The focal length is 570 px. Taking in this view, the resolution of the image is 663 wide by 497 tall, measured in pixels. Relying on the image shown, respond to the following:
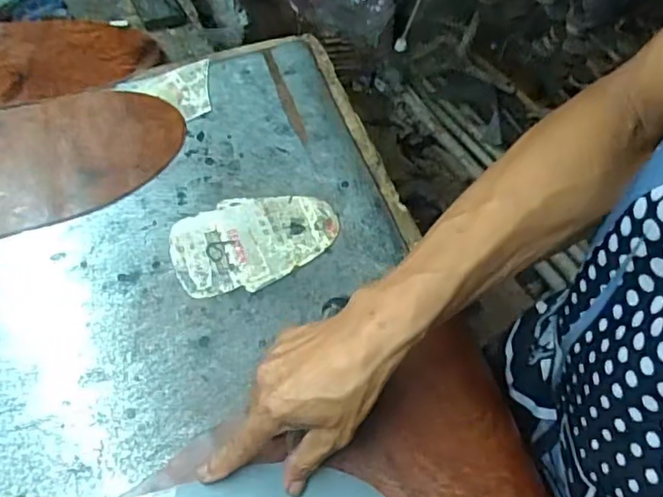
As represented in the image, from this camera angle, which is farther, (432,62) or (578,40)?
(432,62)

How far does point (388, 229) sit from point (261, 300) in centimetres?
13.7

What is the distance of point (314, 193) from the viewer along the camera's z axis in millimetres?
549

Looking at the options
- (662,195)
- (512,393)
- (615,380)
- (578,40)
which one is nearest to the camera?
(662,195)

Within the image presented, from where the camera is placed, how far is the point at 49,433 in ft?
1.36

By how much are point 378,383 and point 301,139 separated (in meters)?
0.30

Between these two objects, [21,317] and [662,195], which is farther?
[21,317]

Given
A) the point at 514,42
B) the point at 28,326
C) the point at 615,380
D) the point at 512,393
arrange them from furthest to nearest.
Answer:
1. the point at 514,42
2. the point at 512,393
3. the point at 28,326
4. the point at 615,380

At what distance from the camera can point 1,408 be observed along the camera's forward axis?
16.55 inches

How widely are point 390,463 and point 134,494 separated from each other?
0.19 metres

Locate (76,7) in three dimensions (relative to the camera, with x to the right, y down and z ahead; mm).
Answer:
(-323, -307, 700)

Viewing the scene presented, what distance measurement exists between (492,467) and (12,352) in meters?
0.39

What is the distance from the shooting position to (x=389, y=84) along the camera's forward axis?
5.980 ft

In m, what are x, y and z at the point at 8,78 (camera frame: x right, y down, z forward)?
(-0.357, -0.189, 0.606)

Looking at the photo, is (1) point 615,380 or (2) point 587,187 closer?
(1) point 615,380

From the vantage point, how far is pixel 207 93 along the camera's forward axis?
0.60 meters

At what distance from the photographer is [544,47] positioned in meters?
1.74

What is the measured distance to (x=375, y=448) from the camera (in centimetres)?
43.1

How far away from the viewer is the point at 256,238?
51.9 cm

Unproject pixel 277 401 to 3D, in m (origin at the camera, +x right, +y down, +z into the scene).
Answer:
(-0.035, 0.099, 0.368)

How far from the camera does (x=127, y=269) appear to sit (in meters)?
0.49

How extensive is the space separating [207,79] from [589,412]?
477 mm

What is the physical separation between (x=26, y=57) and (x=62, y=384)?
1.335ft
